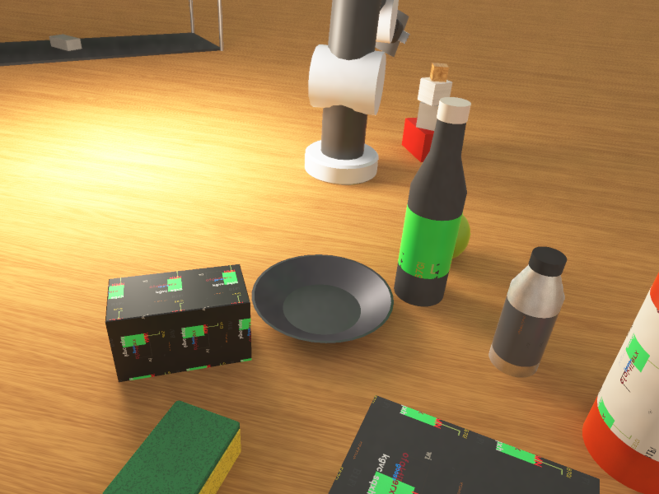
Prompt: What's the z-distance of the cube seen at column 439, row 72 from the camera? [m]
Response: ~0.908 meters

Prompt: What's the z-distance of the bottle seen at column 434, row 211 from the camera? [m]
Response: ~0.538 meters

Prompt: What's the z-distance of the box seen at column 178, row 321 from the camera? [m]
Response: ~0.464 meters

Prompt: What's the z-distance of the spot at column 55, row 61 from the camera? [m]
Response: ~1.374 meters

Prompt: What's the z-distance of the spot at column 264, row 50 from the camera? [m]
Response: ~1.636 meters

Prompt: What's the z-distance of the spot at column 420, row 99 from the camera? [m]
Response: ~0.944 meters

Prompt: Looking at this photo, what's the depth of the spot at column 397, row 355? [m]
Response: ~0.535 meters

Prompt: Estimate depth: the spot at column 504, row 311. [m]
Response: ~0.505 meters

